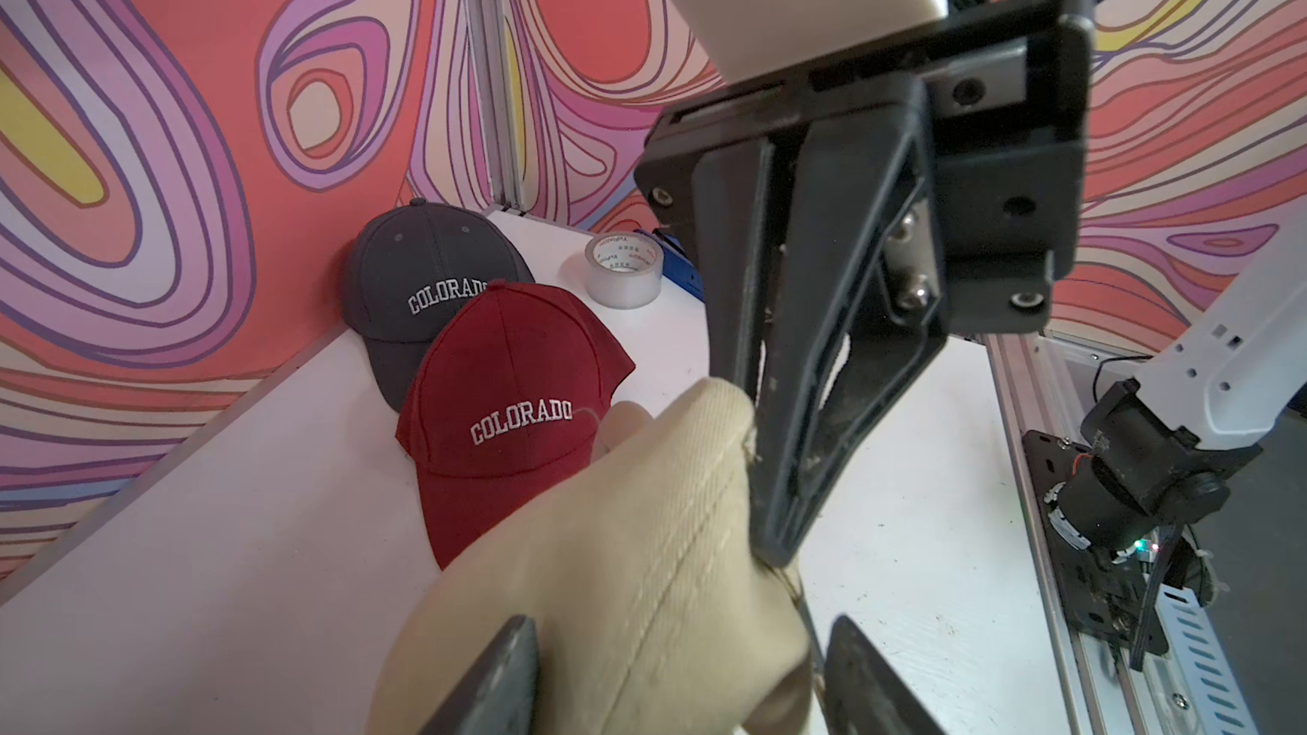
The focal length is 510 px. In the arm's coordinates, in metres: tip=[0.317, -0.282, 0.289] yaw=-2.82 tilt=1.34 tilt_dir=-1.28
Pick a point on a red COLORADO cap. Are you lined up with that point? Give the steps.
Red COLORADO cap: pixel (525, 368)
Spot straight below the gripper: (676, 644)
Error right in the image ≈ -0.100 m
Error up in the image ≈ 0.256 m
Image right, in the arm's axes = (cos(yaw), sin(yaw)) = (cos(-2.82), sin(-2.82)) = (-0.949, -0.316)
Image up, in the arm's axes = (-sin(yaw), cos(yaw)) = (0.316, -0.949)
Move = error right × image right + error up × image up = -0.100 × (-0.949, -0.316) + 0.256 × (0.316, -0.949) = (0.176, -0.211) m
New position = tip + move = (0.317, -0.282) + (0.176, -0.211) = (0.493, -0.493) m
Length of the move = √(0.176² + (-0.211)²) = 0.275 m
Lined up (within 0.02 m)? 0.275 ≥ 0.02, so no
